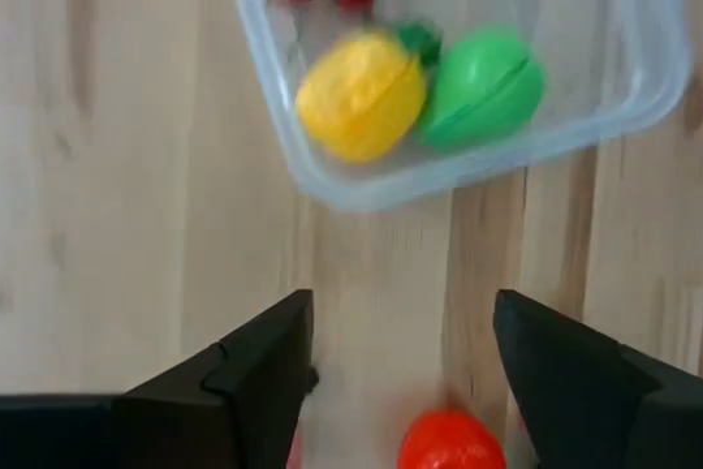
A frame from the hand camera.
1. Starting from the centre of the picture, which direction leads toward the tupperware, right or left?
Right
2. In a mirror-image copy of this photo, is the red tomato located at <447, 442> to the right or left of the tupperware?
Right
